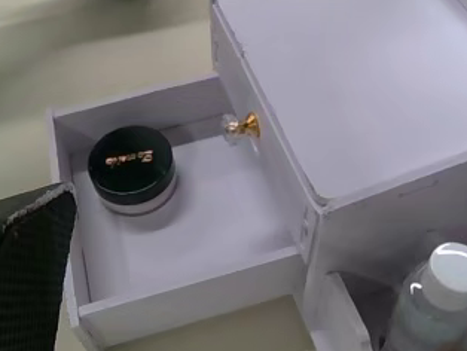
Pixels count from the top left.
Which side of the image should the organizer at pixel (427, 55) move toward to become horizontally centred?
Left

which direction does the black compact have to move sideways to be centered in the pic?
Right

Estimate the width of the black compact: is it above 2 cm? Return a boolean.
True

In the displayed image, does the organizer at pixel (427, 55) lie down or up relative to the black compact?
Up

